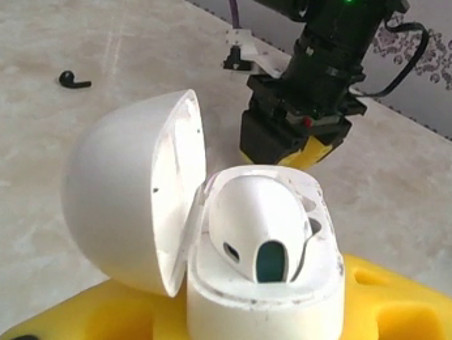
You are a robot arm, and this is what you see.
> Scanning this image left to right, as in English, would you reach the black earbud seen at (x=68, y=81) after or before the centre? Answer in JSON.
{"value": "before"}
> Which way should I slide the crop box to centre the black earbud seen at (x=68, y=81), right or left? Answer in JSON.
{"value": "left"}
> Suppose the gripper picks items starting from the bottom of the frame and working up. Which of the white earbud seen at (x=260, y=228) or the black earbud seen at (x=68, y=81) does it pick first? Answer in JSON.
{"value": "the white earbud"}
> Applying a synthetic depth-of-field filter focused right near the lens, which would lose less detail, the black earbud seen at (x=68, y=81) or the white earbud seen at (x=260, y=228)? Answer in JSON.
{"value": "the white earbud"}
